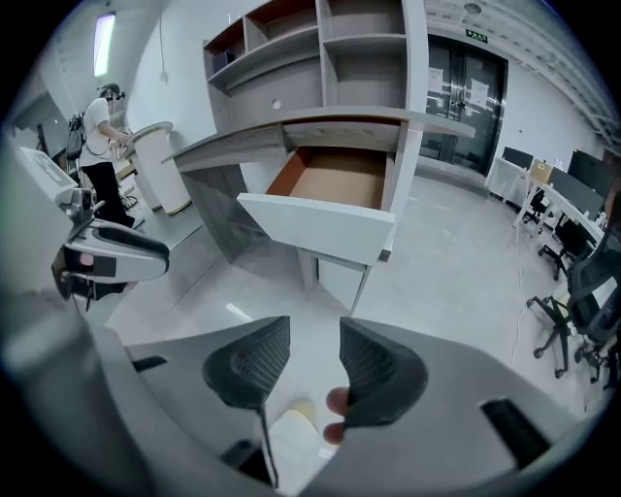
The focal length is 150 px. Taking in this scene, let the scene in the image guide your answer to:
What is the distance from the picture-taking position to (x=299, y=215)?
6.81 inches

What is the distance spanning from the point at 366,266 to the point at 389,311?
424 millimetres

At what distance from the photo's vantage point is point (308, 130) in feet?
0.71

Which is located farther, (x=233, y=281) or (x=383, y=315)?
(x=233, y=281)

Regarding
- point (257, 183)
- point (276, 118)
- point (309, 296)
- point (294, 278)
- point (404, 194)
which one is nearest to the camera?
point (276, 118)

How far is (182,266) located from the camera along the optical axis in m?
0.70

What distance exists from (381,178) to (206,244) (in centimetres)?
99.9

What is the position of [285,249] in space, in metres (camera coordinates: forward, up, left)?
(0.970, -0.021, 0.188)

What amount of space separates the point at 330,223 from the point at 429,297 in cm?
81.7

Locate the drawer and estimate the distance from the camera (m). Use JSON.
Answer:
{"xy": [335, 185], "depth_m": 0.264}

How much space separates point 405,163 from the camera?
1.602 ft

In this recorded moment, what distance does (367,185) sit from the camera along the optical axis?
0.25 meters

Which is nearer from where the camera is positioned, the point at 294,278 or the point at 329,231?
the point at 329,231

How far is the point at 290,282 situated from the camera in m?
0.78

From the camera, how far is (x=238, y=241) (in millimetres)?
919

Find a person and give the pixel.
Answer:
(98, 147)

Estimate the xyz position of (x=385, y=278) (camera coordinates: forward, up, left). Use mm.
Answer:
(760, -174, -400)

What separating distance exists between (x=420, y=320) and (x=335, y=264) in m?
0.54

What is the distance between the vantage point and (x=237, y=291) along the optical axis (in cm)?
75.5
